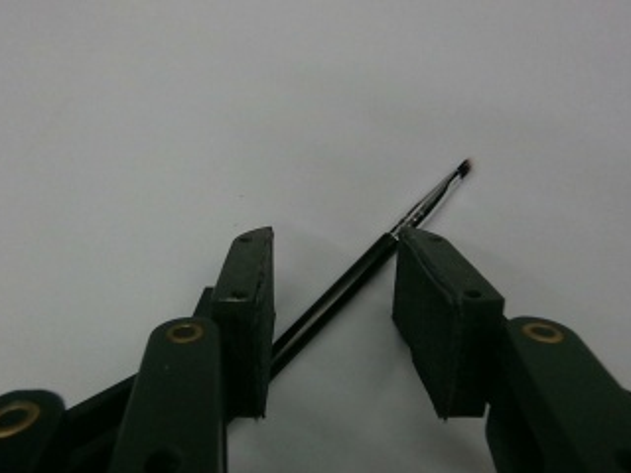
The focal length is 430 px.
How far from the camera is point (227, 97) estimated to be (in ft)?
0.470

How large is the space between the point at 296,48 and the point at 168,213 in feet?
0.254

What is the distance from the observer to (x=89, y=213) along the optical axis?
12.3 cm

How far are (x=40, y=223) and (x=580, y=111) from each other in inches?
6.73

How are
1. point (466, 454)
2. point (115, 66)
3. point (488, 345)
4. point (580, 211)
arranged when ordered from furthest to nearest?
1. point (115, 66)
2. point (580, 211)
3. point (466, 454)
4. point (488, 345)

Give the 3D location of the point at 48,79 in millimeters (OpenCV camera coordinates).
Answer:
(-95, -56, 147)

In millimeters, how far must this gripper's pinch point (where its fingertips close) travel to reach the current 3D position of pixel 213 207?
39

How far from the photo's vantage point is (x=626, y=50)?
15.3 cm

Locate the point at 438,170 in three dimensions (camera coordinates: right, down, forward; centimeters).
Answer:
(3.7, -2.0, 13.0)

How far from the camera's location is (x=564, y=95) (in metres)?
0.144

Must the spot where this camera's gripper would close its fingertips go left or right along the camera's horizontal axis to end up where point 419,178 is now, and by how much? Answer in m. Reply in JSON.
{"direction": "right", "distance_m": 0.026}

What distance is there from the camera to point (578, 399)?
2.03 inches

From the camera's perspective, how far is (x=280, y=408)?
100mm

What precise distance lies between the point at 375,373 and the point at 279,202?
5.4cm

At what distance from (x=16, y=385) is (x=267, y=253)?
0.239 feet

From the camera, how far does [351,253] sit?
118mm

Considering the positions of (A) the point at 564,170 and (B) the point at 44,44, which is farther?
(B) the point at 44,44

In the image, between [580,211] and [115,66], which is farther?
[115,66]

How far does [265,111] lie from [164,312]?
72 millimetres

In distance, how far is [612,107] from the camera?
141 mm

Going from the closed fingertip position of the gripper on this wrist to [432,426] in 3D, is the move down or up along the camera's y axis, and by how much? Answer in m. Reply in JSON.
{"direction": "down", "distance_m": 0.037}

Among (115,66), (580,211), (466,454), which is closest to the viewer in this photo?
(466,454)

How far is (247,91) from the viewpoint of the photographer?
0.474 ft

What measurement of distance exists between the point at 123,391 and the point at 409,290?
0.053 meters

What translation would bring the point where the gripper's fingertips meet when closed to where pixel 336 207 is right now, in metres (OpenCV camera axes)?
(0.001, -0.015, 0.011)

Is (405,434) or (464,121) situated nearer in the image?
(405,434)

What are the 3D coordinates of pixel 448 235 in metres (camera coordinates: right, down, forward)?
(0.037, 0.000, 0.120)
